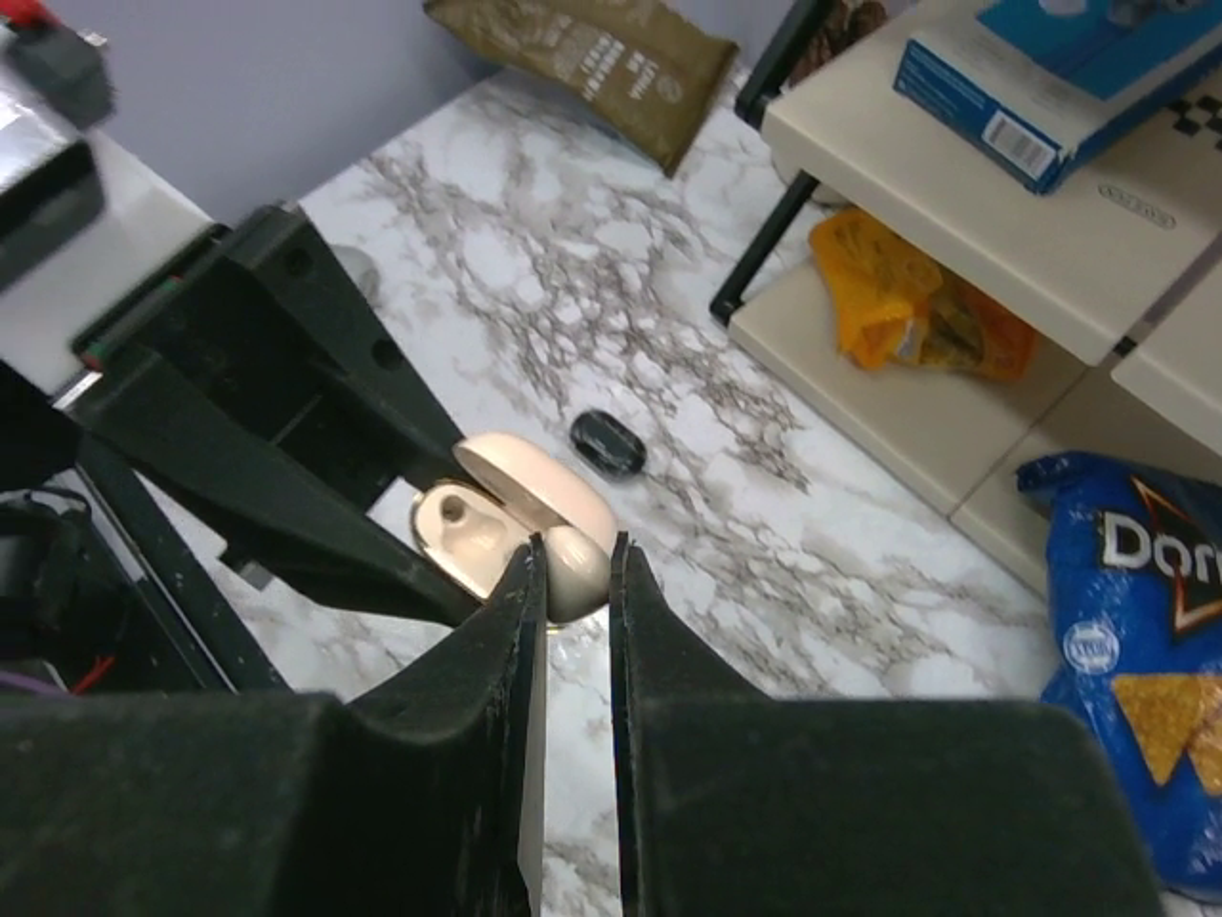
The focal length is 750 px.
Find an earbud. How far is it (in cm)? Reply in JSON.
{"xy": [579, 564], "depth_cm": 14.2}
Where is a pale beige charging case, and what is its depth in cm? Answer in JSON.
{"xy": [468, 530], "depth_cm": 20.3}
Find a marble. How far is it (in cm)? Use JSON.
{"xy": [554, 272], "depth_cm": 68.3}
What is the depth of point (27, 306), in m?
0.172
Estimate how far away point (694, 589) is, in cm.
55.2
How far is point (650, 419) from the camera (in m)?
0.614
